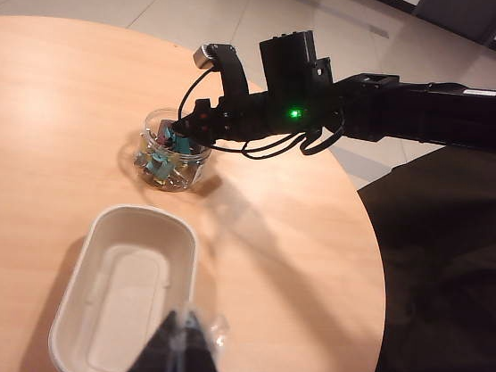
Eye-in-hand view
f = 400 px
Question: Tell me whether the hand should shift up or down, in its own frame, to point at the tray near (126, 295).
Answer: To aim directly at the tray near (126, 295), the end effector must shift, in its own frame, down.

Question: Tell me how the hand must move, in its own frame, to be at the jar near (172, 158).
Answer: Using the gripper's own axes, the move from the fingertips to the jar near (172, 158) is 5.2 cm to the left, 16.5 cm down and 38.5 cm forward.

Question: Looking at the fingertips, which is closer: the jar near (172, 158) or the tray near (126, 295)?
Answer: Given the jar near (172, 158) and the tray near (126, 295), the closer one to the gripper is the tray.

